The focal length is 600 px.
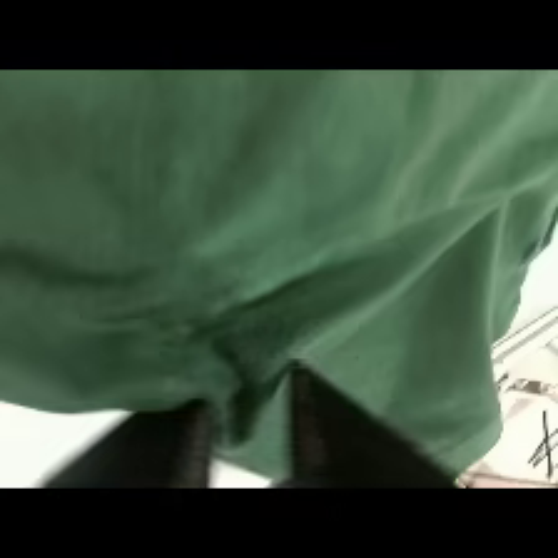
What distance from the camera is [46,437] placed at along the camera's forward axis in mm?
156

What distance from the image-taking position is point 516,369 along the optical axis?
14.01 inches

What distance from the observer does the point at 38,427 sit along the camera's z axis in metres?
0.15

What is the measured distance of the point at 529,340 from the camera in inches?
13.98

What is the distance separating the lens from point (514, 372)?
0.36m

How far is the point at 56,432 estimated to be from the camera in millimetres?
156

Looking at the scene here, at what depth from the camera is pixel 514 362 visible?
354 millimetres

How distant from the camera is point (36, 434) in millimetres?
153

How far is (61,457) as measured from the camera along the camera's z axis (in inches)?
6.50
